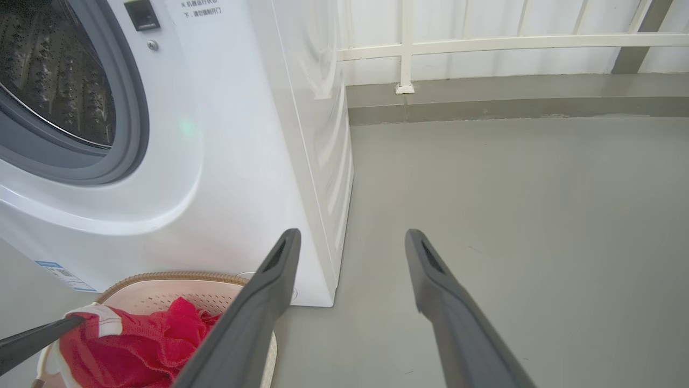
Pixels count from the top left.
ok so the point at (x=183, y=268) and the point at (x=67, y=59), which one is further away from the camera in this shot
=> In terms of distance to the camera, between the point at (x=183, y=268) and the point at (x=67, y=59) the larger belongs to the point at (x=67, y=59).
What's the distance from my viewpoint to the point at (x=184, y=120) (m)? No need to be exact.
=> Looking through the camera, the point at (x=184, y=120) is about 0.26 m away.
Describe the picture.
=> Gripper fingers reach over a grey floor beside a white front-loading washing machine with its drum visible, and a beige basket holding red fabric sits in front of it.
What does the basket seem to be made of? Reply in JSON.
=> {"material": "plastic"}
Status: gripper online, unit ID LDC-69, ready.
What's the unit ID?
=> LDC-69
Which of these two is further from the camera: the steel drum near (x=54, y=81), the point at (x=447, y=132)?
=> Between the steel drum near (x=54, y=81) and the point at (x=447, y=132), the object deeper in the scene is the point at (x=447, y=132).
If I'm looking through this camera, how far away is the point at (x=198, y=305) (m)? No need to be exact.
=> The z-distance from the camera to the point at (x=198, y=305) is 0.44 m.
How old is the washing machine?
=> I can't tell its age from the photo.
